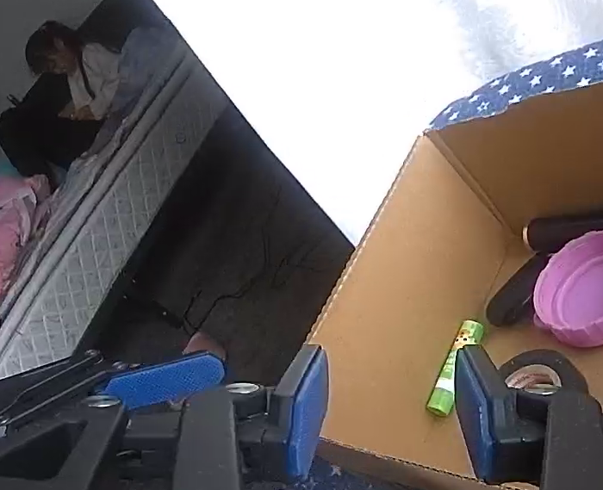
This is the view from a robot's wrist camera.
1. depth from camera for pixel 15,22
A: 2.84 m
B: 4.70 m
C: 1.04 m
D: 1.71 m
A: 2.84 m
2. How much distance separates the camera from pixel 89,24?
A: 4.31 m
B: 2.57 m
B: 2.57 m
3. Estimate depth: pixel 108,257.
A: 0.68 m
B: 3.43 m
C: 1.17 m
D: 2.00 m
D: 2.00 m
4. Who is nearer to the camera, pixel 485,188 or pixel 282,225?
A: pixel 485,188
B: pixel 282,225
A: pixel 485,188
